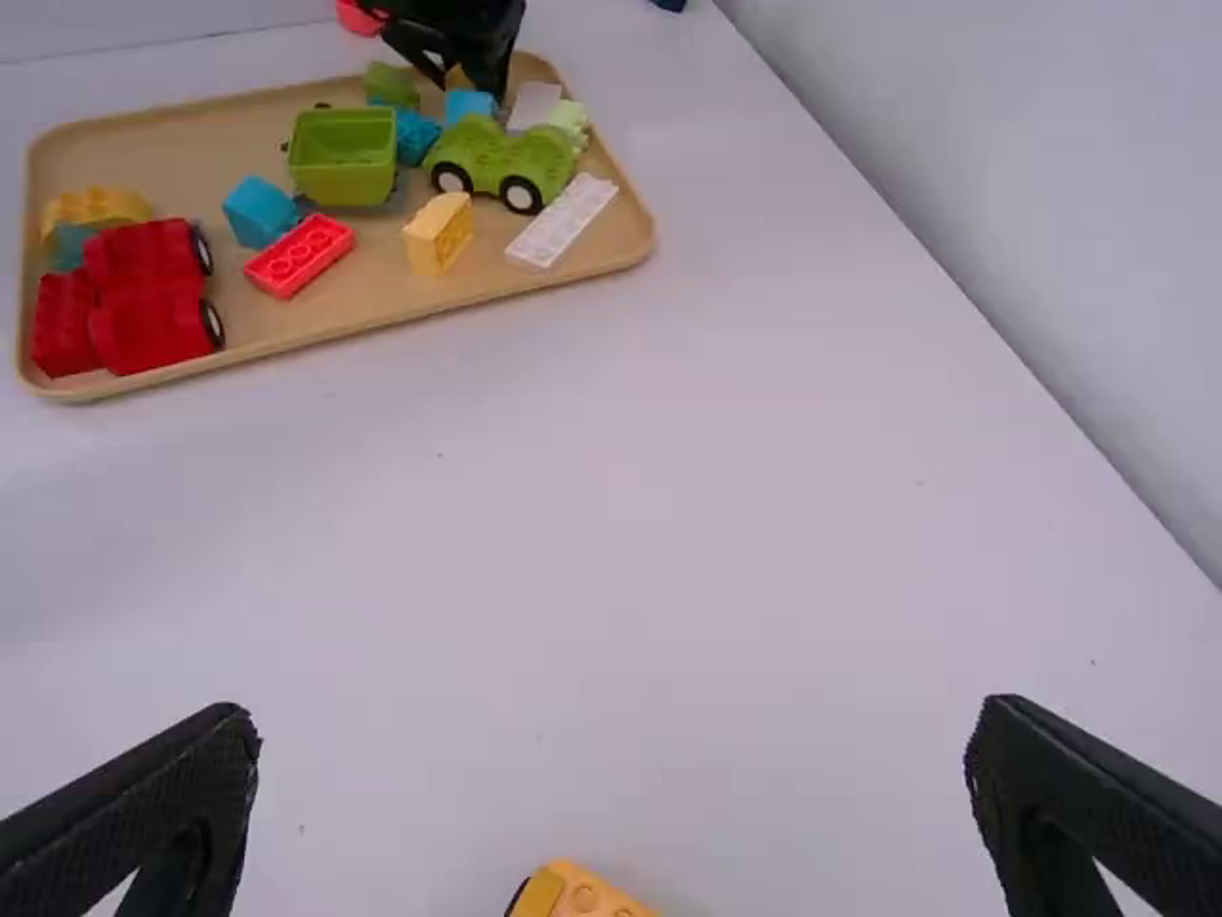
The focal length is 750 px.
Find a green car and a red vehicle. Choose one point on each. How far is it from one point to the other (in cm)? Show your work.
Green car: at (524, 170), depth ≈ 48.9 cm
Red vehicle: at (138, 300), depth ≈ 40.5 cm
Offset in the image plane ≈ 22.6 cm
Depth offset = 48.9 − 40.5 = 8.4 cm
Distance = √(offset in the image plane² + depth offset²) = √(22.6² + 8.4²) = 24.1 cm
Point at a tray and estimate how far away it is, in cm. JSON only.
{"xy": [184, 153], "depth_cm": 52.9}
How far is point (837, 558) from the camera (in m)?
0.37
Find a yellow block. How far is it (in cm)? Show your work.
Pixel: (440, 230)
Opposite edges: (411, 264), (468, 199)
Apparent span = √((468 − 411)² + (264 − 199)²) = 86 px
Physical span ≈ 5.4 cm
Depth = focal length × physical span ÷ apparent span = 750 × 5.4 ÷ 86 = 47.1 cm
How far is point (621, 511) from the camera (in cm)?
38.2
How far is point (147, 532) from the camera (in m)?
0.36
